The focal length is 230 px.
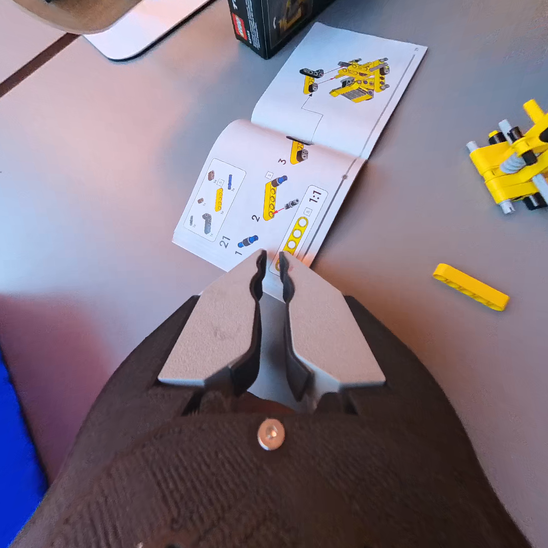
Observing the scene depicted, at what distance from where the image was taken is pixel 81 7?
15.1 cm

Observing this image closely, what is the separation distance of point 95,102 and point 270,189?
0.211m

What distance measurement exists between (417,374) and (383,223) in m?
0.115

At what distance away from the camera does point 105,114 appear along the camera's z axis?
0.215m

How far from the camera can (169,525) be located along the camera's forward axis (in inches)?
1.52

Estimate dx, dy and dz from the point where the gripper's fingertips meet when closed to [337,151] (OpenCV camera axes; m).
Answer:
(0.046, -0.073, 0.013)

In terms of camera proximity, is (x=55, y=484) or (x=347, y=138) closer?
(x=55, y=484)

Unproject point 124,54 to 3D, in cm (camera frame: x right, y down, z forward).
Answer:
(-14.8, -21.8, 22.8)

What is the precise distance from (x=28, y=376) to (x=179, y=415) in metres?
0.181

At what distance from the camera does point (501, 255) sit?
5.59 inches

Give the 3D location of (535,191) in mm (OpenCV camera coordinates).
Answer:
(160, -51, 141)

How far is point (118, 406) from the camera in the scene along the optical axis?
5.8 cm

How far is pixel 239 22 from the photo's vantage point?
0.197m

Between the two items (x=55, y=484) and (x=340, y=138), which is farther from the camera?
(x=340, y=138)

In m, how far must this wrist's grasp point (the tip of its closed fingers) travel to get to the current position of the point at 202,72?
0.195

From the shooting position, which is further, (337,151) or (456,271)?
(337,151)

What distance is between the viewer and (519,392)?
0.123 metres

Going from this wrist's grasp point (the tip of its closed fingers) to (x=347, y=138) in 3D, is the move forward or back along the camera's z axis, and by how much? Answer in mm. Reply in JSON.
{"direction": "forward", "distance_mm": 20}

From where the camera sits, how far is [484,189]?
0.504 feet

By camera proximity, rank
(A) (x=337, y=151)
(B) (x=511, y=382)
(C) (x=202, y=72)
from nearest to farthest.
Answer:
(B) (x=511, y=382)
(A) (x=337, y=151)
(C) (x=202, y=72)

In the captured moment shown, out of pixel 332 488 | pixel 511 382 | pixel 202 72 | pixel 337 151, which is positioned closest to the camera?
pixel 332 488

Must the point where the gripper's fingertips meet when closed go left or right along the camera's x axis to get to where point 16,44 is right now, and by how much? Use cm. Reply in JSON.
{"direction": "left", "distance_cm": 29.1}

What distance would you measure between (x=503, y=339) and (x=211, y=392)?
0.530ft

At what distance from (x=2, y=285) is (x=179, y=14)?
0.990 ft

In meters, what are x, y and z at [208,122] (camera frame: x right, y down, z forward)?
(-0.057, -0.130, 0.198)

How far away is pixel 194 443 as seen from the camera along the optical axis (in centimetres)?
4.8

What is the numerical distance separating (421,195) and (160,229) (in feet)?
0.624
